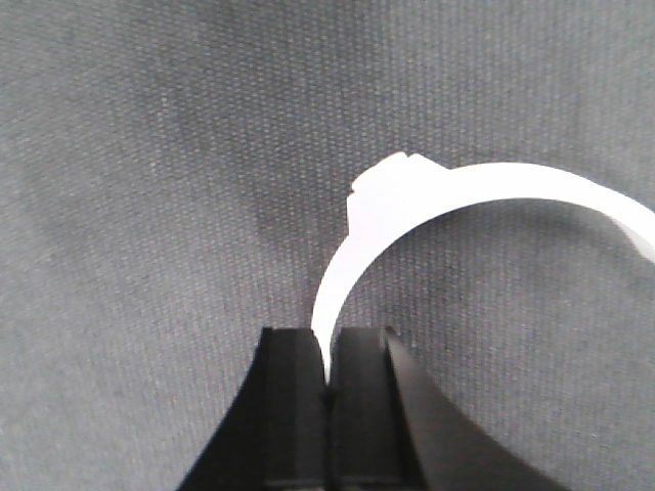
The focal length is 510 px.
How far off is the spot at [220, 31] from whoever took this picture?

Around 0.139 m.

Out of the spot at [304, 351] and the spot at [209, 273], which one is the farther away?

The spot at [209, 273].

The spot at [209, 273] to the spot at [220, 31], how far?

Around 0.073 m.

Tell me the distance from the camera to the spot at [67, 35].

Around 0.143 m.

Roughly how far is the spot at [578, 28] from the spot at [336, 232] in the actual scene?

Around 0.085 m.

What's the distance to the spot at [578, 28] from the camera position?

Around 0.133 m.

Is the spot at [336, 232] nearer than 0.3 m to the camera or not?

Yes.

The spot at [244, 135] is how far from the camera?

Around 0.147 m.

